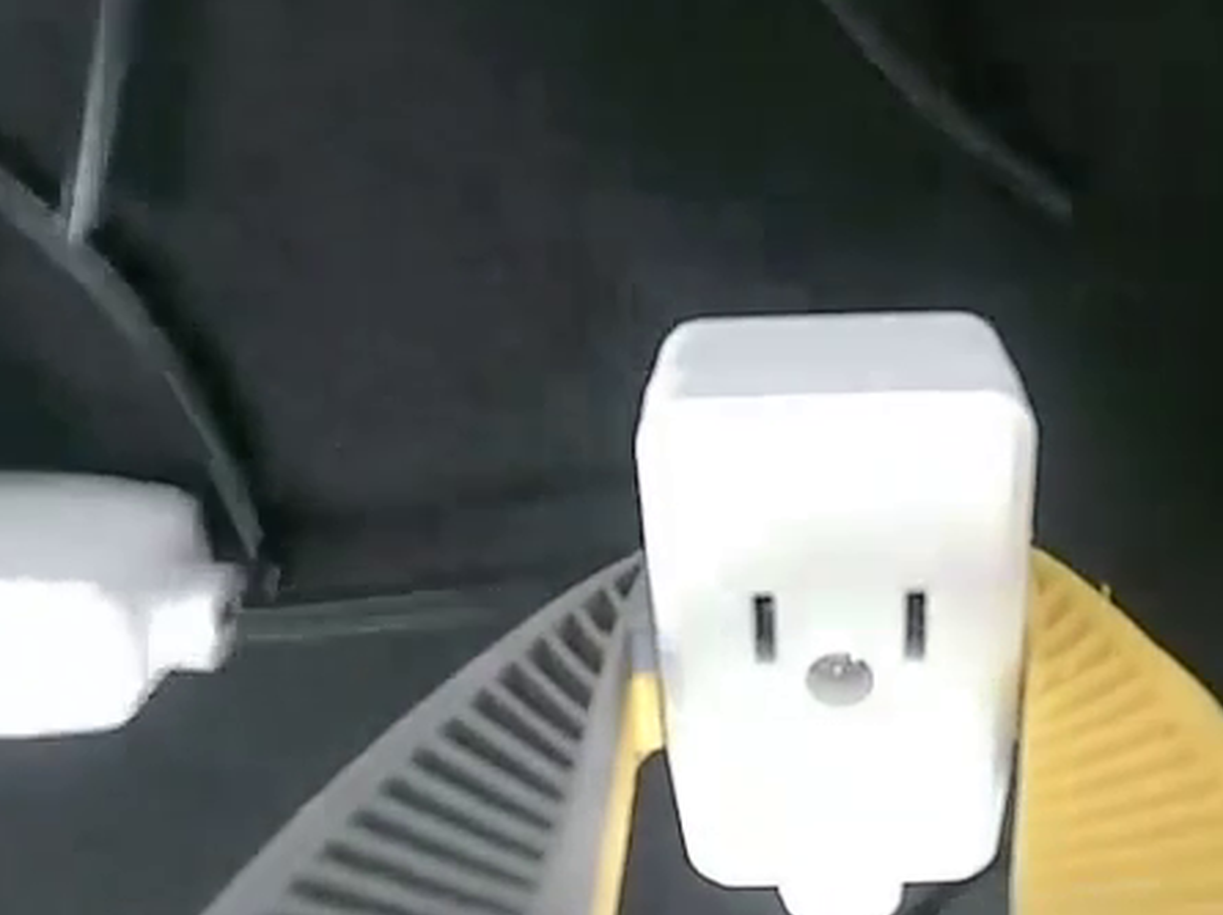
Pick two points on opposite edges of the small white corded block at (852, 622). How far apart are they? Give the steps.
Real span ≈ 3.3 cm
Endpoints: (655, 622), (1023, 622)
Span in the image = 1023 − 655 = 368 px
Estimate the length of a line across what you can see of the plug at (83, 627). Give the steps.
Real span ≈ 3.5 cm
Endpoints: (83, 476), (83, 729)
Span in the image = 729 − 476 = 253 px
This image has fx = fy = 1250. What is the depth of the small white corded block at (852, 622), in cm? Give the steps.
Depth = focal length × real span ÷ span in the image = 1250 × 3.3 ÷ 368 = 11.2 cm
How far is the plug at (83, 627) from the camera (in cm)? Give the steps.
Depth = focal length × real span ÷ span in the image = 1250 × 3.5 ÷ 253 = 17.3 cm
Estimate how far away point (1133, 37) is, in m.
0.15
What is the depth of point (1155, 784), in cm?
9.5
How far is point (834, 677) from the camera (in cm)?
11.3
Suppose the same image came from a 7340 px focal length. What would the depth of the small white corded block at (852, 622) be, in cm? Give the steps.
Depth = focal length × real span ÷ span in the image = 7340 × 3.3 ÷ 368 = 65.8 cm
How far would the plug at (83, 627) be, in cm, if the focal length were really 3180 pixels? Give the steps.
Depth = focal length × real span ÷ span in the image = 3180 × 3.5 ÷ 253 = 44.0 cm
